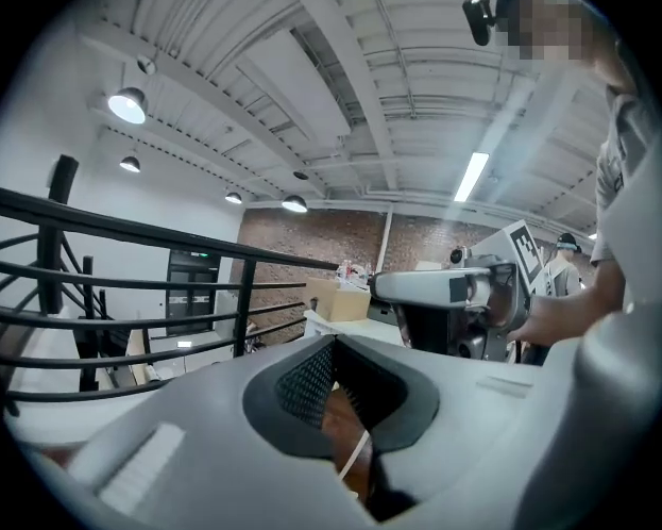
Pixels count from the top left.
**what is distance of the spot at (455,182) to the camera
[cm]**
248.8 centimeters

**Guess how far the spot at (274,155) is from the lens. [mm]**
2576 millimeters

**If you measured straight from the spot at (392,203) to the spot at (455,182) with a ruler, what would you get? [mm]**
1410 millimeters

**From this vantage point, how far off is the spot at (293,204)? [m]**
2.975 meters

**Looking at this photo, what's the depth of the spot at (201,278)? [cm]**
507.5 centimeters

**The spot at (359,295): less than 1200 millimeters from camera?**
yes

